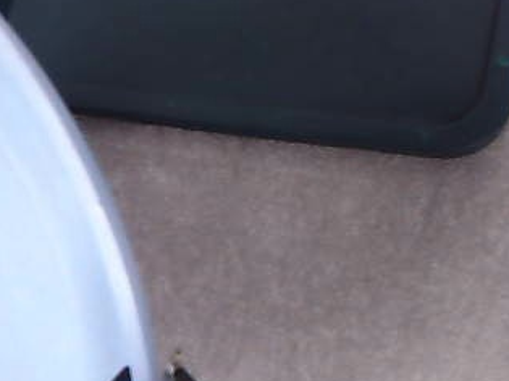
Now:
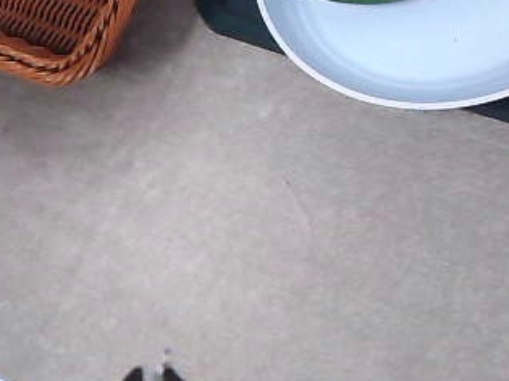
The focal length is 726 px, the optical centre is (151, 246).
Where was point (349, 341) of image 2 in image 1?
out of view
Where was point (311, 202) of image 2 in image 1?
hidden
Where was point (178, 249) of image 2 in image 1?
out of view
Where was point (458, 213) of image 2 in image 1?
[285, 266]
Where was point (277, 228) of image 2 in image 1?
hidden
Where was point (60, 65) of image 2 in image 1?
out of view
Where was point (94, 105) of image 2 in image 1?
out of view
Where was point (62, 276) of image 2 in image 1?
out of view
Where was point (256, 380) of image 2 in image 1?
out of view
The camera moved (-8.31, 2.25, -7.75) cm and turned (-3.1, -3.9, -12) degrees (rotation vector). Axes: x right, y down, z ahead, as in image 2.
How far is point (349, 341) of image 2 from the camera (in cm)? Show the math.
In image 1: out of view, so can't triangulate
Depth by eye ~ 38.4 cm
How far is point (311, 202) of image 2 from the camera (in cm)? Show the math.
In image 1: hidden, so can't triangulate
Depth by eye ~ 40.7 cm
